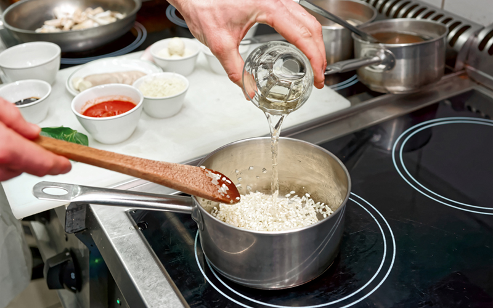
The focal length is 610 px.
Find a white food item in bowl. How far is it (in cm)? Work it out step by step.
Pixel: (106, 79)
Endpoints: (73, 84), (145, 74)
Apparent size = √((145 - 73)² + (84 - 74)²) = 73 px
True size ≈ 11.2 cm
Depth = focal length × true size / apparent size = 610 × 11.2 / 73 = 93.6 cm
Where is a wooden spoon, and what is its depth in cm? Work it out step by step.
Pixel: (151, 170)
Endpoints: (35, 141), (238, 193)
Apparent size = √((238 - 35)² + (193 - 141)²) = 210 px
True size ≈ 21.0 cm
Depth = focal length × true size / apparent size = 610 × 21.0 / 210 = 61.0 cm
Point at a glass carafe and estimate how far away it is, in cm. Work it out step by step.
Pixel: (277, 77)
Endpoints: (264, 44), (290, 112)
Apparent size = √((290 - 264)² + (112 - 44)²) = 73 px
True size ≈ 8.0 cm
Depth = focal length × true size / apparent size = 610 × 8.0 / 73 = 66.8 cm
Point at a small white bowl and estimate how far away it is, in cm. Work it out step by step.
Pixel: (108, 123)
Endpoints: (71, 106), (140, 116)
Apparent size = √((140 - 71)² + (116 - 106)²) = 70 px
True size ≈ 9.3 cm
Depth = focal length × true size / apparent size = 610 × 9.3 / 70 = 81.0 cm
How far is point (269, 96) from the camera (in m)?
0.662
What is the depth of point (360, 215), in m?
0.690
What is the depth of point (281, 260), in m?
0.584
